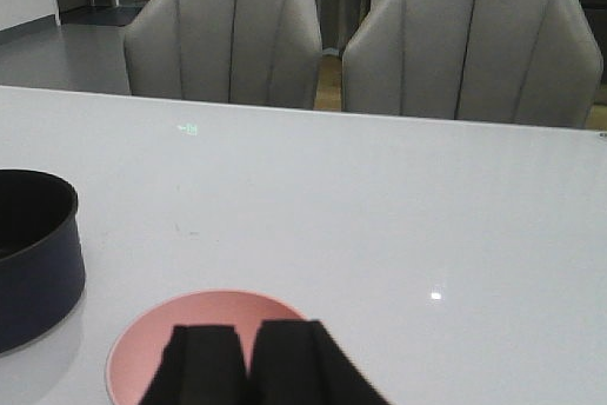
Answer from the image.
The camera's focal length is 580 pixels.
the pink bowl at [134, 359] lateral offset	left 6.9 centimeters
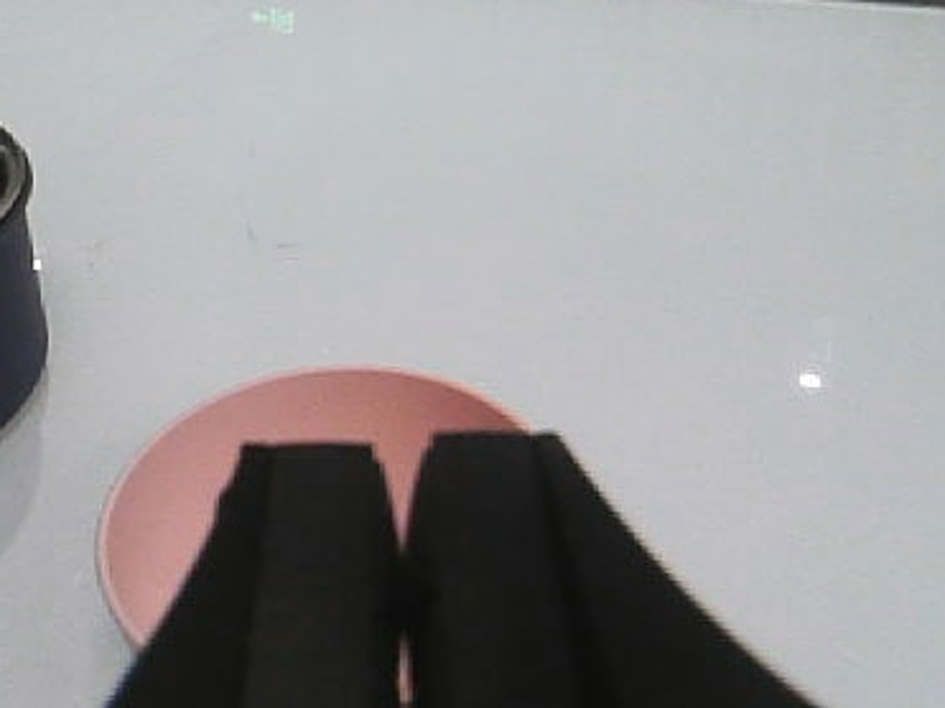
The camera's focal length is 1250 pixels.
the pink bowl at [161, 505] lateral offset	left 6.8 centimeters
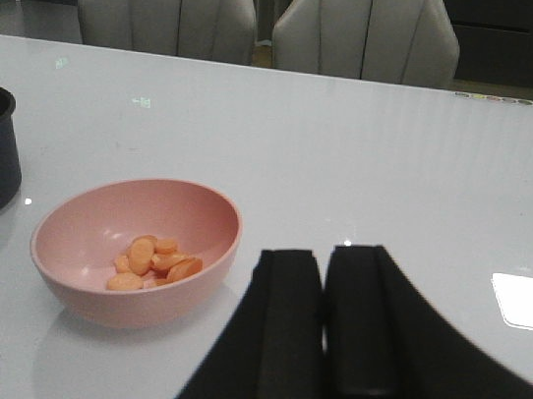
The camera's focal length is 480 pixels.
the pink bowl at [77, 241] lateral offset	left 17.2 centimeters
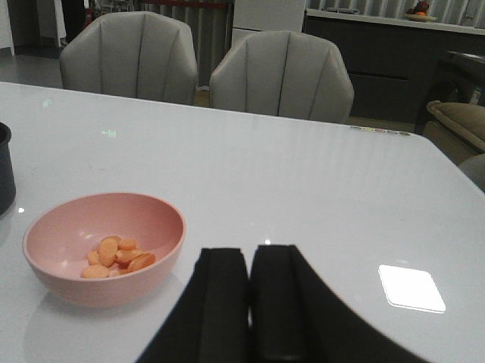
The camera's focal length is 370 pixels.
the pink bowl at [59, 240] lateral offset	left 17.2 centimeters
